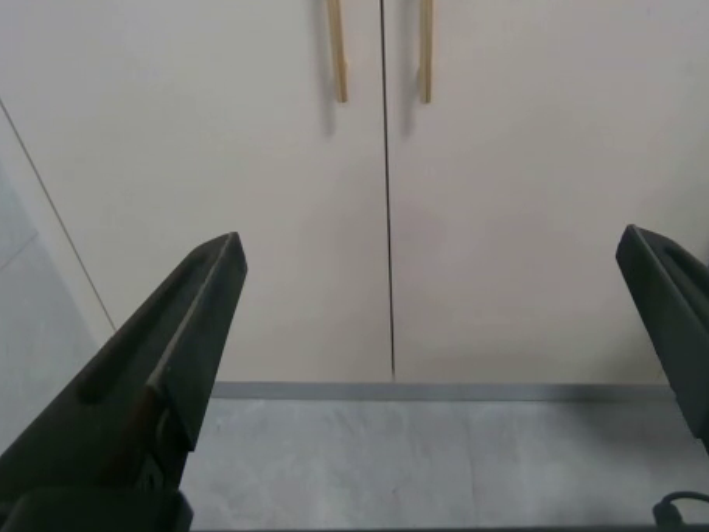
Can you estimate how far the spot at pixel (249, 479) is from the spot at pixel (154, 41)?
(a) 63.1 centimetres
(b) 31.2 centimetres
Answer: a
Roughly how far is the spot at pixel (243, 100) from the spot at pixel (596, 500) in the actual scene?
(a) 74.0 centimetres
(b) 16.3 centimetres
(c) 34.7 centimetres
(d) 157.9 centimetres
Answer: a
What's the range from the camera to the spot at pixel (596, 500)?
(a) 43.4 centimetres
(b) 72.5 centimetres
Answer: b
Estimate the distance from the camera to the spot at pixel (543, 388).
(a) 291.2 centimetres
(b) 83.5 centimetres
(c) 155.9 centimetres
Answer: b
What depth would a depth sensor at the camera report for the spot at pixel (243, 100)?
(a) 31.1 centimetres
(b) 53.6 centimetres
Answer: b
